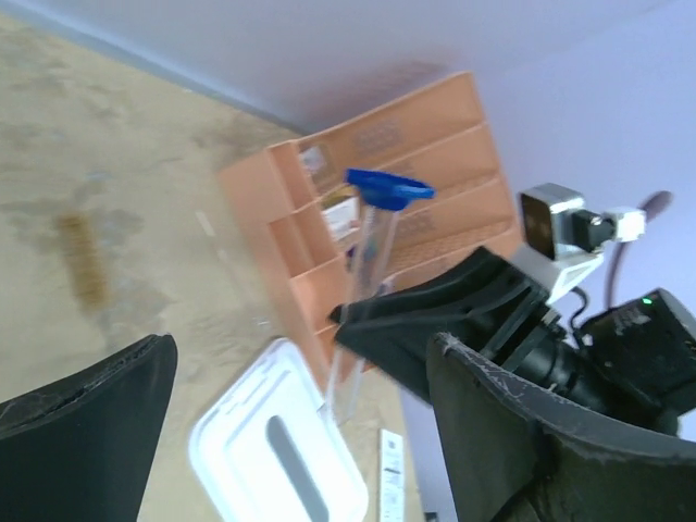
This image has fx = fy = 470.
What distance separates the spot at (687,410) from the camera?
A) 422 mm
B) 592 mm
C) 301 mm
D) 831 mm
C
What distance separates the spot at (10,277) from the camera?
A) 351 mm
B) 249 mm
A
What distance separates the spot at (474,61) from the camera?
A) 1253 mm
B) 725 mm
B
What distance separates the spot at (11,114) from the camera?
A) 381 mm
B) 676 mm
A
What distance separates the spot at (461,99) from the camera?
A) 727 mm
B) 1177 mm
A
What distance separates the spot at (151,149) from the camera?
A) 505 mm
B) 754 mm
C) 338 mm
A
